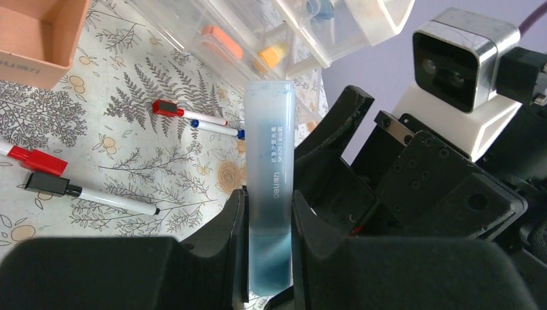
the spot at x=484, y=33 camera depth - 5 inches.
farther of the spot at x=155, y=73 and the spot at x=369, y=174 - The spot at x=155, y=73.
nearer to lens (the spot at x=69, y=17 / the spot at x=149, y=219) - The spot at x=69, y=17.
sensor-to-spot at x=86, y=116 distance - 10 inches.
the spot at x=38, y=99 camera depth - 9 inches.
